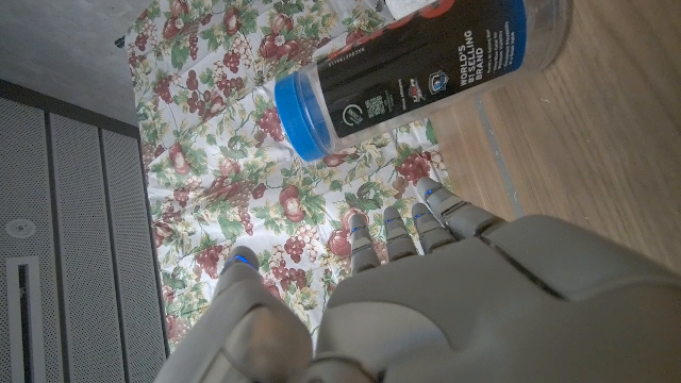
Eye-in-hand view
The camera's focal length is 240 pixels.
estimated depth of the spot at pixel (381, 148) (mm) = 589
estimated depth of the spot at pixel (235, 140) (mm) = 691
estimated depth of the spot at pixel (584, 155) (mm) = 152
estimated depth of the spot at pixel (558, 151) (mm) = 175
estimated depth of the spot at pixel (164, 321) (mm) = 1231
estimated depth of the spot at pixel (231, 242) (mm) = 677
